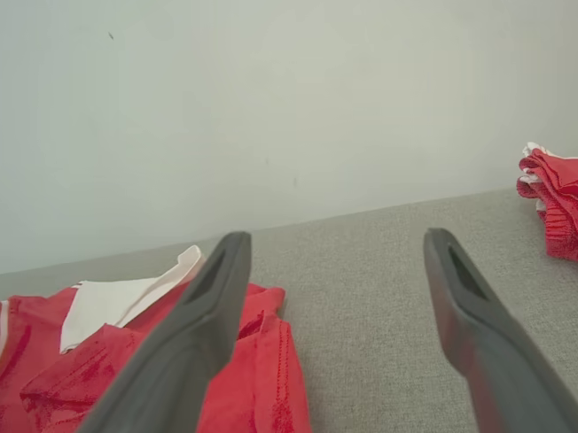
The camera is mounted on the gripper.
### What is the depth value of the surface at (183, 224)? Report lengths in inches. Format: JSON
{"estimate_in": 27.9}

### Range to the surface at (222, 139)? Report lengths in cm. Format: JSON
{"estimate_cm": 63.9}

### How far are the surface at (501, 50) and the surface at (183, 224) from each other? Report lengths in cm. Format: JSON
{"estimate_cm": 51.7}

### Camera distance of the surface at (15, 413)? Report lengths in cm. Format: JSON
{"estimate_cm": 29.8}

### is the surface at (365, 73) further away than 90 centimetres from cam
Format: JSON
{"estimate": false}

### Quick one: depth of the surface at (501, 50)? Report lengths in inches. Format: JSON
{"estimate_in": 20.2}

